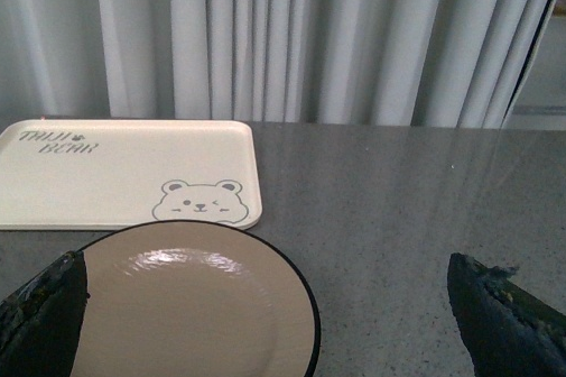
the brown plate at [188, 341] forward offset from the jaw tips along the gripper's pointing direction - 16 centimeters
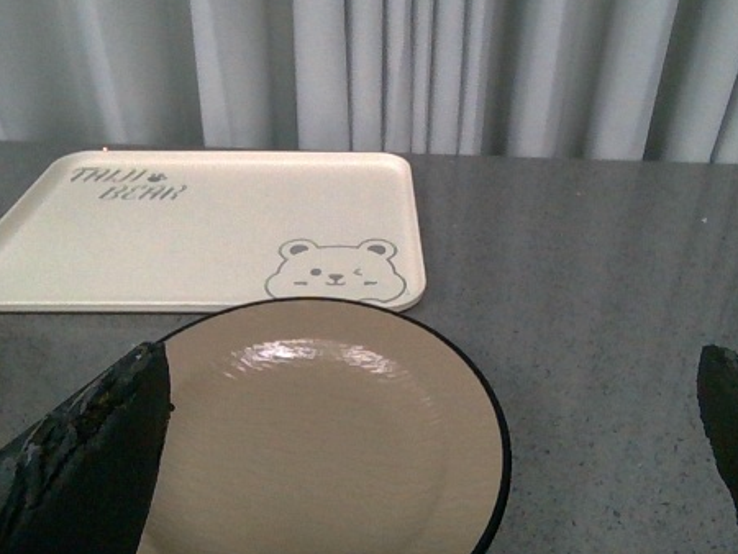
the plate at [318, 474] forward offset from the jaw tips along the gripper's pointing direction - 16 centimeters
